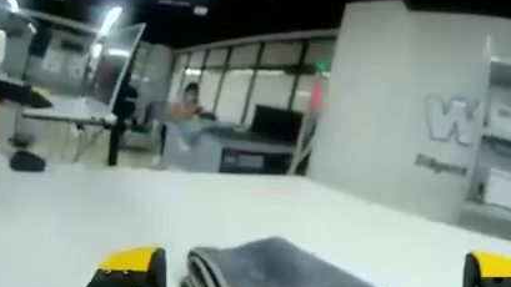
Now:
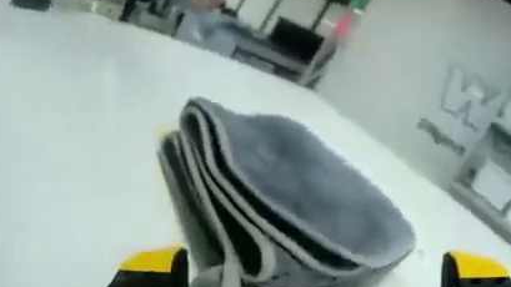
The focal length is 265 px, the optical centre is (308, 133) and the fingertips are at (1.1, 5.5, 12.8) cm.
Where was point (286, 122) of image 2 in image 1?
[271, 242]
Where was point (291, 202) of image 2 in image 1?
out of view
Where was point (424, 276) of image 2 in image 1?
out of view
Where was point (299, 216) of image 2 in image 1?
out of view
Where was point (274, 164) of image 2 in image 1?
[264, 283]
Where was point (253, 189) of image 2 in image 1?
out of view
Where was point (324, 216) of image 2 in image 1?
out of view
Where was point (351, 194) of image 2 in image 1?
out of view
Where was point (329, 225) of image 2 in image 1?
out of view
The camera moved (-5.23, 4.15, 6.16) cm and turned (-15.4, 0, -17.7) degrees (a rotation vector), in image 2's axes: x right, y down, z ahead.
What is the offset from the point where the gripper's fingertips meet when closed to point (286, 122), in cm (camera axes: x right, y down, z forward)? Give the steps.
Match in image 1: (271, 242)
Lens distortion: too large to triangulate
Estimated depth ≈ 27.5 cm
Right of the camera = (x - centre x) * depth / focal length = (286 - 308) * 27.5 / 265 = -2.3 cm
Down from the camera = (y - centre y) * depth / focal length = (122 - 133) * 27.5 / 265 = -1.1 cm
Offset = (right, down, depth) - fingertips = (-2.3, -1.1, 27.5) - (1.1, 5.5, 12.8) = (-3.4, -6.6, 14.7) cm
Is that point where the fingertips would close? no
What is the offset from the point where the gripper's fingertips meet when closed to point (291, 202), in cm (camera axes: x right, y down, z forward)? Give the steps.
Match in image 1: out of view, so can't triangulate
Estimated depth ≈ 14.6 cm
Right of the camera = (x - centre x) * depth / focal length = (291 - 308) * 14.6 / 265 = -0.9 cm
Down from the camera = (y - centre y) * depth / focal length = (202 - 133) * 14.6 / 265 = 3.8 cm
Offset = (right, down, depth) - fingertips = (-0.9, 3.8, 14.6) - (1.1, 5.5, 12.8) = (-2.0, -1.7, 1.8) cm
Is that point where the fingertips would close? no
